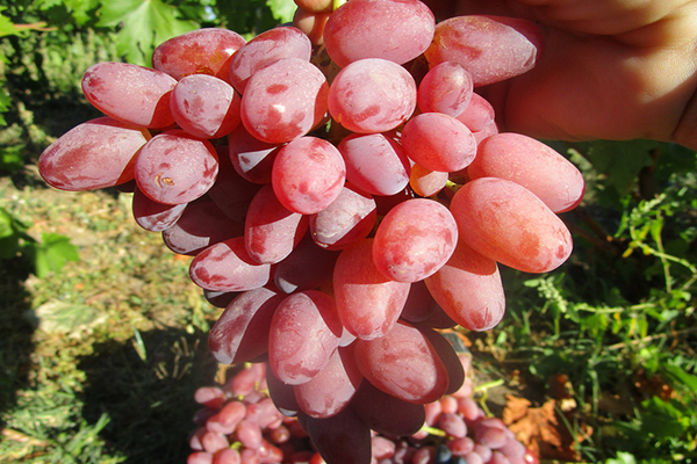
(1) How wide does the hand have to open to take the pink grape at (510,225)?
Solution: Best guess: 1.9 cm.
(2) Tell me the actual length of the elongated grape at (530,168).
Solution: Maybe 3.0 cm.
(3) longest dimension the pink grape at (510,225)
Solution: Looks like 3.2 cm.
